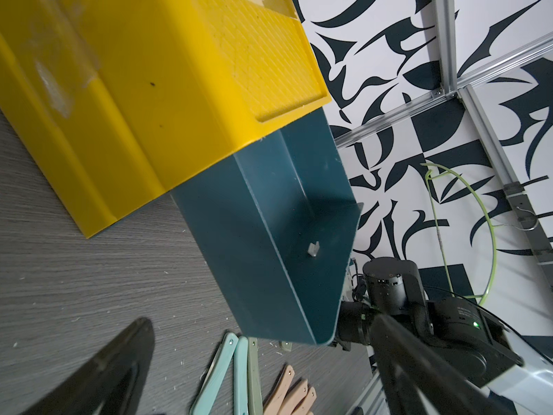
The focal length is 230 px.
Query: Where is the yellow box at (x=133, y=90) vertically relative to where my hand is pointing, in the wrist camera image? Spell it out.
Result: up eight centimetres
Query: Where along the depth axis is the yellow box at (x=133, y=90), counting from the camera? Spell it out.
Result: twelve centimetres
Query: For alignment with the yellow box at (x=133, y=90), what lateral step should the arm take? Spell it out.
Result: left seven centimetres
